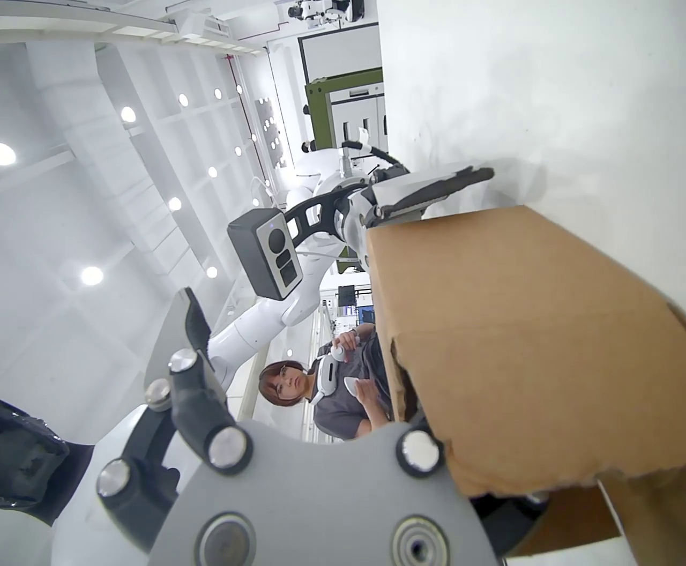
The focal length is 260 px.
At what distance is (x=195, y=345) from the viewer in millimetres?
91

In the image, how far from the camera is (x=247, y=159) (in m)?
7.15

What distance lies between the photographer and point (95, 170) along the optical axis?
12.008ft

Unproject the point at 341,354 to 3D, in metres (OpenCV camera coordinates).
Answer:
(0.024, 0.321, 1.035)

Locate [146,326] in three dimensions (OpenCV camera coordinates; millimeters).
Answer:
(-3239, 893, 4309)

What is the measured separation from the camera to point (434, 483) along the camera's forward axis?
53 millimetres

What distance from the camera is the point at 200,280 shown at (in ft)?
17.75

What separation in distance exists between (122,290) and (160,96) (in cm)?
371.9

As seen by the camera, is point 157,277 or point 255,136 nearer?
point 157,277

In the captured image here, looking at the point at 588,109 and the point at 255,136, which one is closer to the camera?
the point at 588,109

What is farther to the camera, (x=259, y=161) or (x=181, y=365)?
(x=259, y=161)

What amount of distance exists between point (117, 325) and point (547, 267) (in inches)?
200.09

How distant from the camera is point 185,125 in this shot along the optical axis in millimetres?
5166

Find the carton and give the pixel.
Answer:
[509,322]

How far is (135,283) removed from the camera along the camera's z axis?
13.809 feet

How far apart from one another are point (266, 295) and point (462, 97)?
0.20 metres

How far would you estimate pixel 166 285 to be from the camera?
476.1 cm

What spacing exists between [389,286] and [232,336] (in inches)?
22.34
